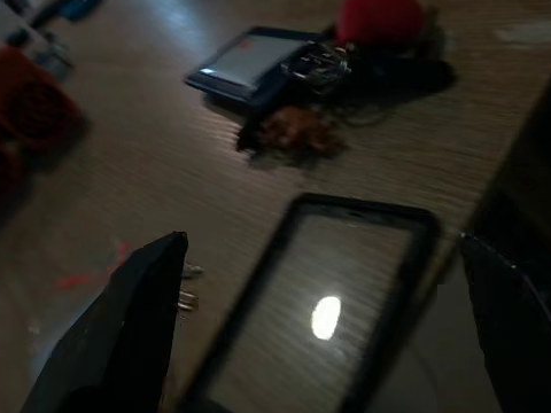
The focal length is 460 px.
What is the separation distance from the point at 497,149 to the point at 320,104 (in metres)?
0.09

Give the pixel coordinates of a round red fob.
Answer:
(382, 13)

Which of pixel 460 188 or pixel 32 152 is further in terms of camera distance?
pixel 32 152

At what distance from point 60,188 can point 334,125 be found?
0.761ft

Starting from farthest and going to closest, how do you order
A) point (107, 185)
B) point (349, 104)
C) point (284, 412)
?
1. point (107, 185)
2. point (349, 104)
3. point (284, 412)

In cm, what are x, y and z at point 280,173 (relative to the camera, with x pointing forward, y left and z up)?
(22.9, -0.2, 1.6)

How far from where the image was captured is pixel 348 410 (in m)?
0.14

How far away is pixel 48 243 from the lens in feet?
1.02

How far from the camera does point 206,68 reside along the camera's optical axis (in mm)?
322

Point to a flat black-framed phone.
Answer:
[325, 318]

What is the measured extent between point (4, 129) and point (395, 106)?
0.34m

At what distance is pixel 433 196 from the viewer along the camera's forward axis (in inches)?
6.85

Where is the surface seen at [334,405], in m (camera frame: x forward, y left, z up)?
(0.147, -0.019, -0.063)

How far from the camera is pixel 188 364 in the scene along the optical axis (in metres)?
0.19

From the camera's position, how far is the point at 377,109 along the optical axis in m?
0.22

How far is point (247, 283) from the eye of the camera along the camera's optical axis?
197 millimetres

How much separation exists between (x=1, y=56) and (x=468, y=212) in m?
0.38

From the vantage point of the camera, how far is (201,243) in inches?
9.03

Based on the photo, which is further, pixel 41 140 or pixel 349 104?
pixel 41 140
